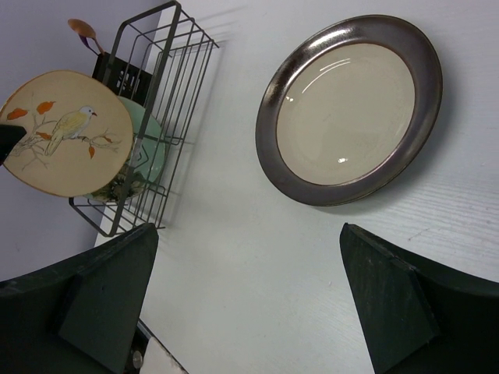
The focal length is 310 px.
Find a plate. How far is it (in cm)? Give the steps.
Position in the image: (351, 104)
Edge pixels: (274, 184), (423, 35)
Apparent span = √((423 - 274)² + (184 - 35)²) = 211 px
Actual span ≈ 21.5 cm
Depth = focal length · actual span / apparent span = 310 · 21.5 / 211 = 31.6 cm
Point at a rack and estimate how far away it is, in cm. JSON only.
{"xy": [157, 78], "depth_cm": 48.3}
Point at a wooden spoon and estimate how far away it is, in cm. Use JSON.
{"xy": [80, 26], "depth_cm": 60.6}
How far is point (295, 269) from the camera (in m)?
0.370
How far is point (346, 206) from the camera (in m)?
0.341
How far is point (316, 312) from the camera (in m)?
0.339
